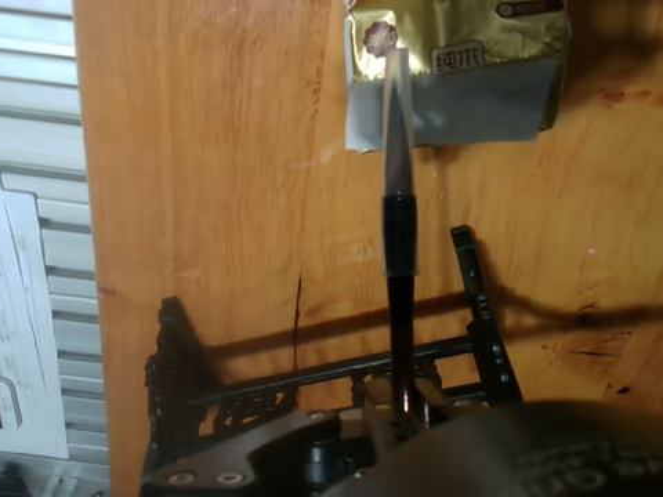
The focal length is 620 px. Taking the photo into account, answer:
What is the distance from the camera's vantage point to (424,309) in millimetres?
520

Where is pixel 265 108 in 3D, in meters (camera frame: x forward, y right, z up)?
(0.433, -0.046, 0.098)

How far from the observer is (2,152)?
455mm

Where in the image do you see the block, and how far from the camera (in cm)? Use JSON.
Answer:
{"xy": [452, 69], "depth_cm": 35.9}

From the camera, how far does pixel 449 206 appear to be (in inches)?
18.56

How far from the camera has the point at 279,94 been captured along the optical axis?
0.428 meters

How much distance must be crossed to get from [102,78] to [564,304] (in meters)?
0.391

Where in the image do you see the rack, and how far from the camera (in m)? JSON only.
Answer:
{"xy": [321, 373], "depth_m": 0.458}

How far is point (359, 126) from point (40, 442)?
0.466 m

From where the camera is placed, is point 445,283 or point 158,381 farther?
point 445,283

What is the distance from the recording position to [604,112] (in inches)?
17.11

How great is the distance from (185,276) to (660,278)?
374 mm

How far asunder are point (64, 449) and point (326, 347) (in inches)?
11.72

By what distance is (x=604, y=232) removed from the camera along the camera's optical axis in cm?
48.1

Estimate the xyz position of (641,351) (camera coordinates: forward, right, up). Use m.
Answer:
(0.538, 0.257, -0.086)

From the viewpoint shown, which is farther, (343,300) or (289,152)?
(343,300)

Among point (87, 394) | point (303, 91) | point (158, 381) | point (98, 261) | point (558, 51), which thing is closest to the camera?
point (558, 51)

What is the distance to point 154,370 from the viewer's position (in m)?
0.458

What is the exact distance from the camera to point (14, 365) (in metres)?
0.559
